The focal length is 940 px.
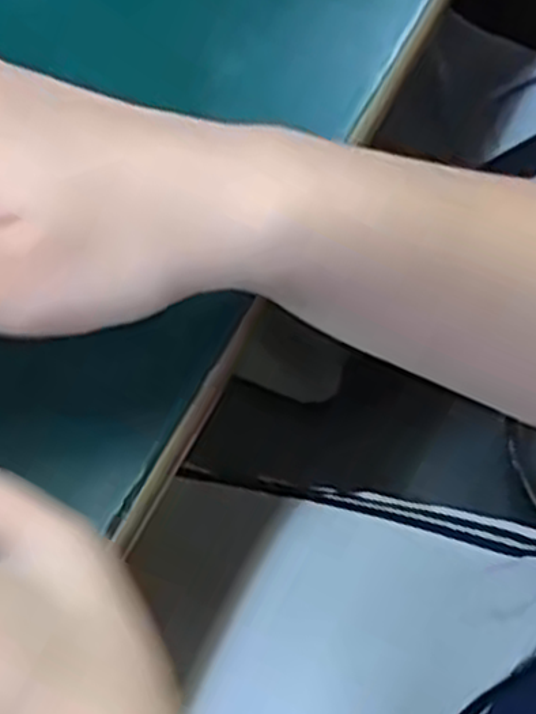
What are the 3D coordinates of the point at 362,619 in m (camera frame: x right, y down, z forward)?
(0.050, 0.139, 0.490)

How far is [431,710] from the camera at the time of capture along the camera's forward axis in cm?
47.3

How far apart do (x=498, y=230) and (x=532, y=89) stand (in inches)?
15.16

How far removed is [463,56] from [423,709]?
41.2 cm

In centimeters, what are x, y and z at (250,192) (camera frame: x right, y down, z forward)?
(-0.6, -4.2, 26.2)

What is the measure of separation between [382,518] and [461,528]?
4.4 centimetres

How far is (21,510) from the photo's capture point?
0.725 feet

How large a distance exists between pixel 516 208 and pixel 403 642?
0.842ft

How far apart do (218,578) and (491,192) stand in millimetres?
272

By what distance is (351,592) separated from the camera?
1.621ft

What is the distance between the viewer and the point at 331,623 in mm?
491

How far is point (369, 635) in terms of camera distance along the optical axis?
0.488 metres

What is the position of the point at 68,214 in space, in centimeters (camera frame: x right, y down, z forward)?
(-5.0, -3.4, 23.6)

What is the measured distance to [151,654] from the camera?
20.1 centimetres

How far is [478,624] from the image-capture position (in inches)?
18.82

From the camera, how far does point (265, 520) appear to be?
0.516m

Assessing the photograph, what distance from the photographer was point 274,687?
1.590ft
